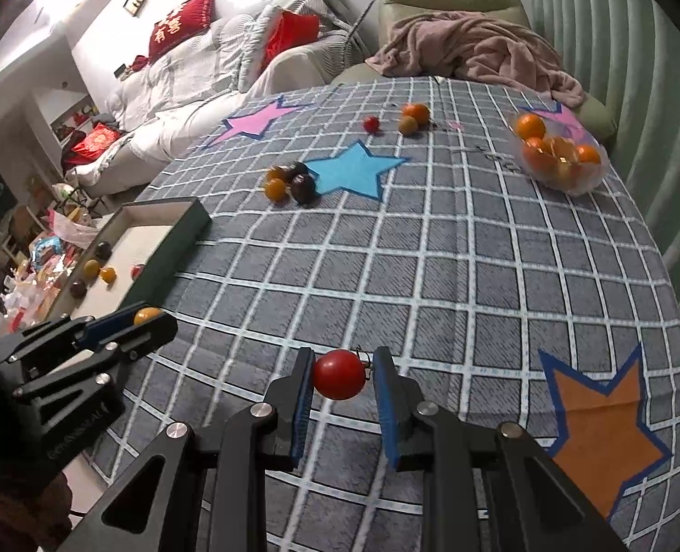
How far away from the viewer does the box at column 183, row 229 sit? In cm, please. Roughly is fine. Don't use digits. Answer: Twenty-six centimetres
From the surface at column 447, row 262, how far is the surface at column 498, row 410? In cm, please. Roughly is fine. Don't use digits. Answer: Eleven centimetres
What's the camera depth reading for the small red tomato at column 340, row 374? In cm, please. Roughly is fine. Don't use digits. Answer: Eleven centimetres
Would you say the surface at column 280, row 262 is behind the surface at column 273, row 366, depth-wise, from the camera's view? (Y/N) Answer: Y
Straight-line distance, the small red tomato at column 340, row 374 to the surface at column 273, row 366? In cm, please. Roughly is fine. Don't use digits. Answer: Eight centimetres
Is the distance from the camera to the surface at column 294, row 457 greater than the distance to the surface at column 447, row 262? (Y/N) Answer: N
What's the distance to the surface at column 244, row 333 from the camera position? In cm, please. Roughly is fine. Don't use digits. Answer: Twenty centimetres
